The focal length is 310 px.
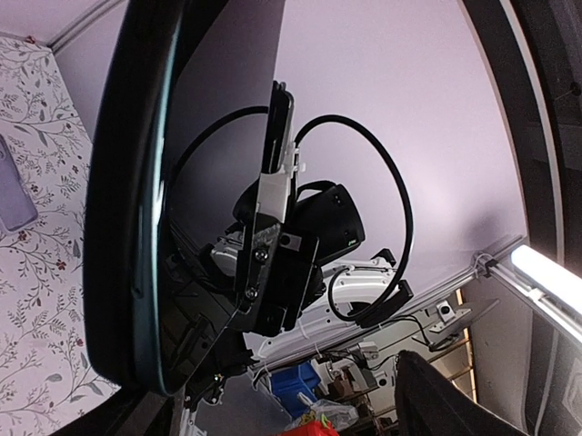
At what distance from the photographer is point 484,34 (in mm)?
1885

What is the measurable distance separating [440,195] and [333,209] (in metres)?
0.568

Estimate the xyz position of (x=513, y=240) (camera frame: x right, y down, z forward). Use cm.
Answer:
(66.2, 7.8, 74.3)

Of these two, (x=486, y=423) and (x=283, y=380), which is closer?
(x=486, y=423)

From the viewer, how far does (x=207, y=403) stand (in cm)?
53.0

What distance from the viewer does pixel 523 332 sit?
2772 mm

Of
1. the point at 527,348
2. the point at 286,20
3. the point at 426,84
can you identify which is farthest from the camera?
the point at 527,348

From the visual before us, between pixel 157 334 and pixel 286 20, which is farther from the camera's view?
pixel 286 20

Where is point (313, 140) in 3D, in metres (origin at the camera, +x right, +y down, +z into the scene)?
(0.054, -0.157, 0.650)

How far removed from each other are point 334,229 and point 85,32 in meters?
0.732

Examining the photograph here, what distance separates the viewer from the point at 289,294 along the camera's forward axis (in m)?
0.183

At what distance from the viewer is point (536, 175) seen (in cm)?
207.1

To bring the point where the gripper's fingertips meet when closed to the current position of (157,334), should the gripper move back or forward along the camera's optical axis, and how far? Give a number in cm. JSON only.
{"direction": "back", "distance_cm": 3.7}

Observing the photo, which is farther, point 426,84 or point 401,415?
point 426,84

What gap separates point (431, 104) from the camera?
64.0 centimetres

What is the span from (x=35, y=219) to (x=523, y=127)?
295.8 centimetres

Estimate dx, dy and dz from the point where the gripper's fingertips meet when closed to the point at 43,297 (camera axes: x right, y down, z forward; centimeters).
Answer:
(-31.9, 5.8, 21.3)

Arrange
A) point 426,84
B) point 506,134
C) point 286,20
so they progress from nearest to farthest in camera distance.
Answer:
point 286,20, point 426,84, point 506,134

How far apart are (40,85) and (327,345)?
0.918 m

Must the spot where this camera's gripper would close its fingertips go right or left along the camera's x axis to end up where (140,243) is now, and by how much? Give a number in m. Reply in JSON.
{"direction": "left", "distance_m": 0.027}

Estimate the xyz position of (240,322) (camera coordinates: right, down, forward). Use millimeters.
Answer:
(-24, 56, 152)

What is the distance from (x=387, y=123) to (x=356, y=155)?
10.4cm

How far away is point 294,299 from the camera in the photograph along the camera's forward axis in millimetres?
182

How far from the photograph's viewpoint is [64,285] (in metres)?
0.353

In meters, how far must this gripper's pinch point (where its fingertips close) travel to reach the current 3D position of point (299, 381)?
0.870

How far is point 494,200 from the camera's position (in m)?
0.719

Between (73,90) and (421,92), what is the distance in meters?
0.814
